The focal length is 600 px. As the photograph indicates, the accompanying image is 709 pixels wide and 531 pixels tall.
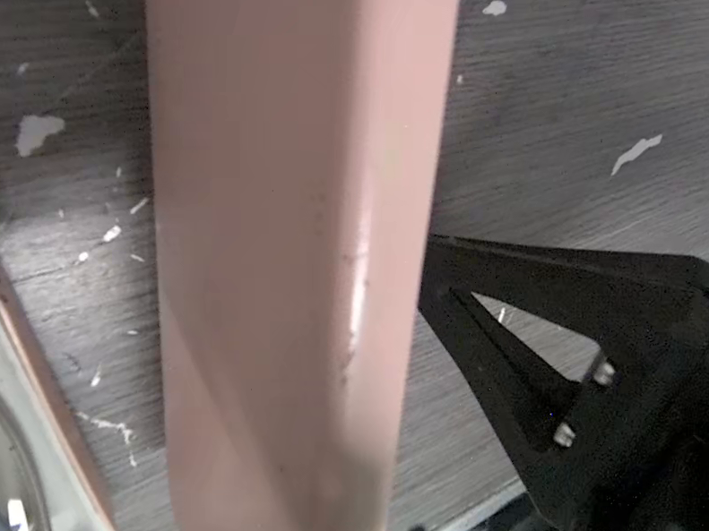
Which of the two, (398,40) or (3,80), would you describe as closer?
(398,40)

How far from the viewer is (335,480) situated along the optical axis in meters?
0.088

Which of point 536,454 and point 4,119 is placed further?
point 536,454

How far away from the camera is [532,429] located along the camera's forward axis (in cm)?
16.1

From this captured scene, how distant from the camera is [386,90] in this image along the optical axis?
0.068 metres

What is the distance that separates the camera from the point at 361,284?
0.252 ft

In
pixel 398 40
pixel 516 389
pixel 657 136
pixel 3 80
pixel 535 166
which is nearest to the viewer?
pixel 398 40

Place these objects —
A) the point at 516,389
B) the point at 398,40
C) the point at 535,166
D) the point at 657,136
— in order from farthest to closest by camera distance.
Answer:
1. the point at 657,136
2. the point at 535,166
3. the point at 516,389
4. the point at 398,40

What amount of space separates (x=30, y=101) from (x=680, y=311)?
0.464 ft

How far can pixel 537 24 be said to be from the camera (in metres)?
0.202

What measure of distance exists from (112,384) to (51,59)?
7.9cm

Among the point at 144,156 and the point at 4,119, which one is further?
the point at 144,156

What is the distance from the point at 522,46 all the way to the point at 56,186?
151mm

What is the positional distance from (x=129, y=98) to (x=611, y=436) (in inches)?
5.14

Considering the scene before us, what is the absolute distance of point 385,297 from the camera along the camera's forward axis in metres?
0.080

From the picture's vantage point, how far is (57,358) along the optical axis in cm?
14.4

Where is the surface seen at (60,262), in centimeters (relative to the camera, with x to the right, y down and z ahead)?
(-6.9, -0.1, 13.6)

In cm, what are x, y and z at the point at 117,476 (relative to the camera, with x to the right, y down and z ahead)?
(-6.7, 5.6, 16.7)

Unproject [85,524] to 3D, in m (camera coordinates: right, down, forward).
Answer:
(-0.069, 0.061, 0.150)

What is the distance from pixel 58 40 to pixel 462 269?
0.367ft

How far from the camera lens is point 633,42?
0.781 ft

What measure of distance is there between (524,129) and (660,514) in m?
0.130

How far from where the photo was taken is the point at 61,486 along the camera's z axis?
14.4 centimetres
